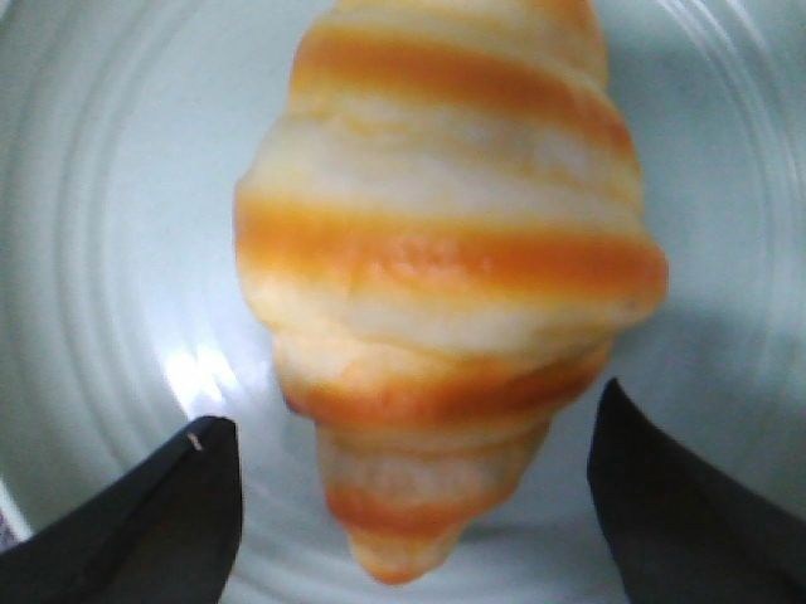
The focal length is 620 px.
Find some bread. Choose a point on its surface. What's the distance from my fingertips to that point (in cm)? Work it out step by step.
Where the fingertips would meet: pixel (414, 457), depth ≈ 11.7 cm
Bread: pixel (448, 257), depth ≈ 10.1 cm
Ahead = object depth - fingertip depth = 10.1 - 11.7 = -1.6 cm
Right of the fingertips ≈ 0.5 cm
Down from the fingertips ≈ -3.7 cm
Distance = sqrt(ahead^2 + right^2 + down^2) = sqrt((-1.6)^2 + 0.5^2 + (-3.7)^2) = 4.1 cm
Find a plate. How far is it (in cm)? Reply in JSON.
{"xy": [139, 103], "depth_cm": 14.5}
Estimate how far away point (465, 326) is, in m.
0.105
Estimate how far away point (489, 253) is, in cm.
9.9
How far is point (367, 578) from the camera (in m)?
0.145
